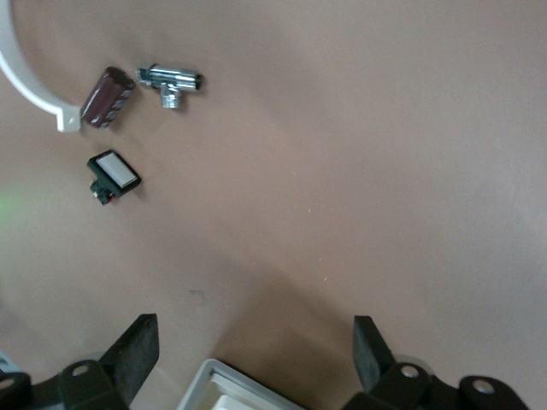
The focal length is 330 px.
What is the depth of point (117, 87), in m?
0.32
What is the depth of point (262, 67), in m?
0.30
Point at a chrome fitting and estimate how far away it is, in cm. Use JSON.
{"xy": [172, 83], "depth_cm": 31.0}
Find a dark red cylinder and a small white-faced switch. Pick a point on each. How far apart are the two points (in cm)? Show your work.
Dark red cylinder: at (107, 96), depth ≈ 32.9 cm
Small white-faced switch: at (114, 175), depth ≈ 36.4 cm
Gap across the image ≈ 7.7 cm
Depth gap = 36.4 − 32.9 = 3.5 cm
Distance = √(gap across the image² + depth gap²) = √(7.7² + 3.5²) = 8.5 cm
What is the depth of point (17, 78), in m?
0.35
